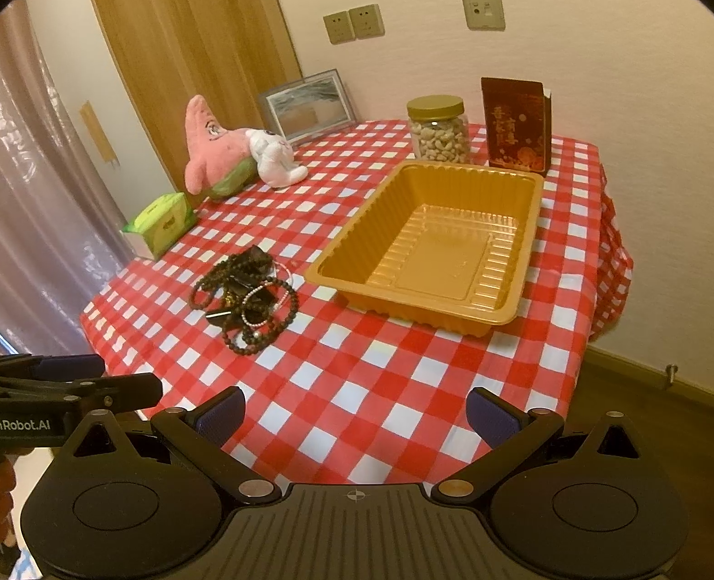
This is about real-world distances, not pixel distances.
Q1. How long would a straight line from the point at column 266, row 177 to the point at column 557, row 114 be? Tell me briefly.
A1. roughly 63.5 centimeters

Q2. Assess if the point at column 133, row 101 is at a larger distance from the camera than the point at column 89, row 444. Answer yes or no.
A2. yes

Q3. Camera distance of the point at column 266, row 177? Tell me briefly.
A3. Somewhere near 63.4 centimeters.

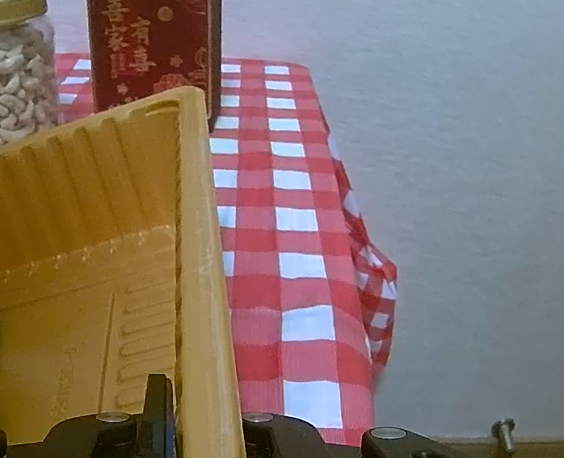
Q4. How long would a straight line from the point at column 263, row 131 to the point at column 507, row 129 be? Tell me briefly.
A4. roughly 40.5 centimeters

Q5. Assess if the point at column 86, row 86 is at a larger distance from the camera than the point at column 353, row 161. Answer yes or no.
A5. no

Q6. Camera distance of the point at column 507, row 129? Tell me briefly.
A6. Somewhere near 77.0 centimeters.

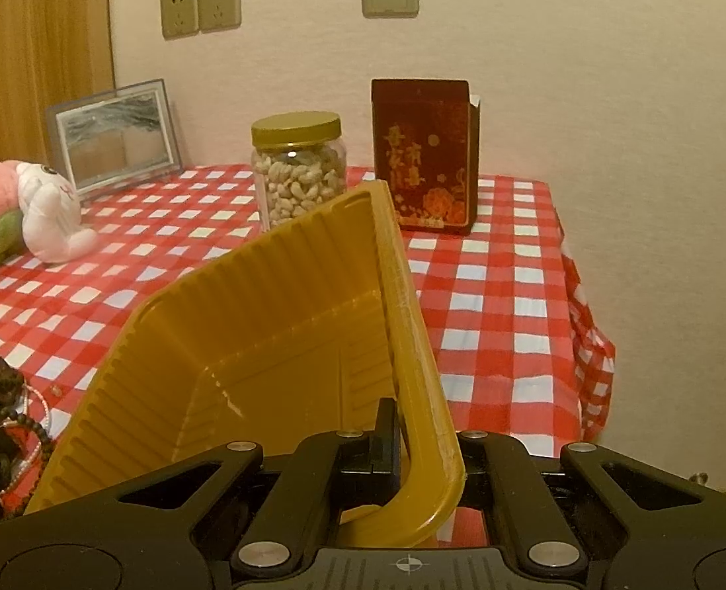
Q7. How long would a straight line from the point at column 55, row 53 to the point at column 240, row 488 be? Tell me briefly.
A7. roughly 90.0 centimeters

Q8. Assess if the point at column 709, row 206 is at a larger distance from the camera than the point at column 281, row 278. Answer yes or no.
A8. yes

Q9. Camera distance of the point at column 604, row 299? Tell me briefly.
A9. Somewhere near 75.5 centimeters.

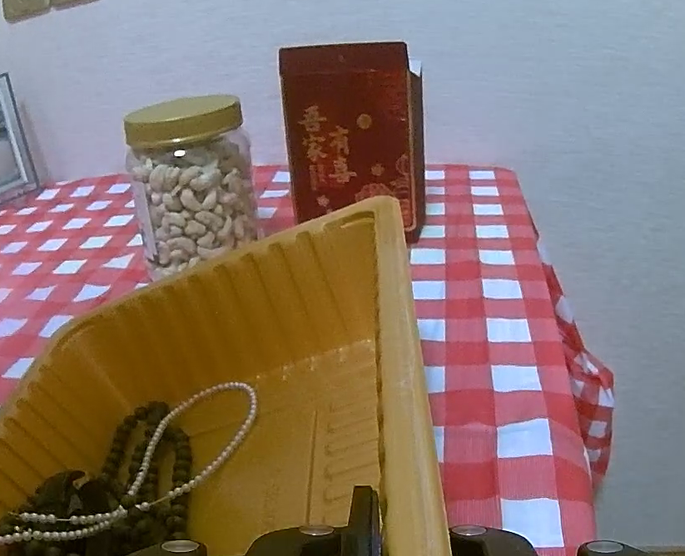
Q10. How long would a straight line from the point at column 636, row 336 to the point at column 370, row 312 be? Tell me briefly.
A10. roughly 61.3 centimeters

Q11. Assess if the point at column 370, row 312 is at a larger distance from the camera than the point at column 153, row 72. Answer yes or no.
A11. no

Q12. Camera distance of the point at column 274, row 499? Tell me briefly.
A12. Somewhere near 22.6 centimeters.

